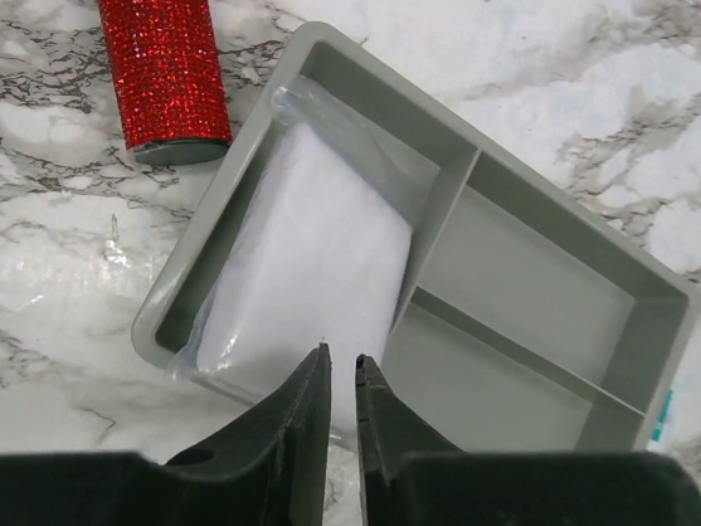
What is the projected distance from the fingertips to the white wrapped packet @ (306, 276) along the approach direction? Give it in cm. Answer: 4.3 centimeters.
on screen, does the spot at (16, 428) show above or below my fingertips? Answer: Below.
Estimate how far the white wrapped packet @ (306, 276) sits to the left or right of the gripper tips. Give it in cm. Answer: Left by 1.3 centimeters.
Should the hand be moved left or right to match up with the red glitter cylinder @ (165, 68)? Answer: Left.
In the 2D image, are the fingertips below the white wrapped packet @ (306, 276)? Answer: Yes.
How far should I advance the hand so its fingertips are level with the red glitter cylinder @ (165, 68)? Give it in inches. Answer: 3.7 inches.
